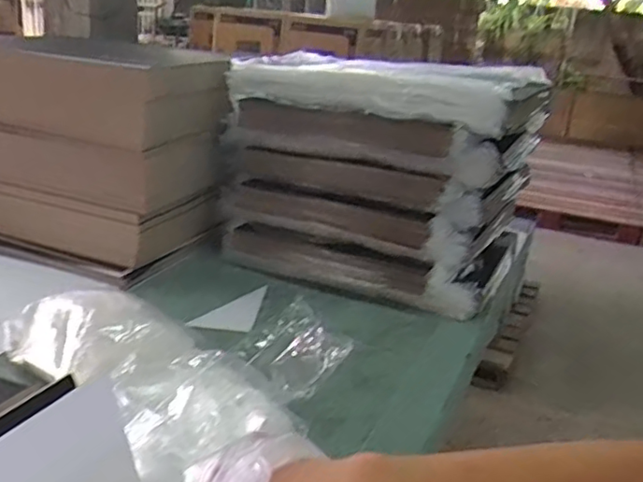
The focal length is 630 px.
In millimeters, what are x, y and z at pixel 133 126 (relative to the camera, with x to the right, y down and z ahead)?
(-309, -188, 1037)

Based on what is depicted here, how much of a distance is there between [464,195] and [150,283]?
25.89 inches

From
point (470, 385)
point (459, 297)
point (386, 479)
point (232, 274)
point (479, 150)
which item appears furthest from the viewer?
point (470, 385)

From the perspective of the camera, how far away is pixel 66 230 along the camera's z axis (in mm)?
1183

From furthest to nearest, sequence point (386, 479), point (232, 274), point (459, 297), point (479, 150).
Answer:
point (232, 274) → point (459, 297) → point (479, 150) → point (386, 479)

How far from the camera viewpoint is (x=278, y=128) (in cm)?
112.3

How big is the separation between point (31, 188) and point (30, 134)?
0.102m

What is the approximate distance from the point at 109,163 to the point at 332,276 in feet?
1.414

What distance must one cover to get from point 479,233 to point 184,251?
0.578 metres

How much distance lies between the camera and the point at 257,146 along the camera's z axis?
1170 millimetres

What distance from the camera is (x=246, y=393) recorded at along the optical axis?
741mm

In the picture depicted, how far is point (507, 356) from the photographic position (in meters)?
2.653

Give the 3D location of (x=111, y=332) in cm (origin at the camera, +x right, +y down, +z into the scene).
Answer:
(-24.9, 10.8, 74.9)

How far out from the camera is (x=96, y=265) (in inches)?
45.17

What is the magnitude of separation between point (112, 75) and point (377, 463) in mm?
873

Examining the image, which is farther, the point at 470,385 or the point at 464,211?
the point at 470,385

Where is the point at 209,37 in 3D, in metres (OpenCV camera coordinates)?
(-0.495, -0.901, 2.803)

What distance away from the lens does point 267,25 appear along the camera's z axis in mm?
2428

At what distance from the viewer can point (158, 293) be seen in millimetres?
1287

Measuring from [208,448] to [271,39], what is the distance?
81.22 inches

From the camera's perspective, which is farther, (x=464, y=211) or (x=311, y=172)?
(x=311, y=172)

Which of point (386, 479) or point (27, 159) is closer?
point (386, 479)

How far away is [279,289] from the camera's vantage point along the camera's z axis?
1127 millimetres
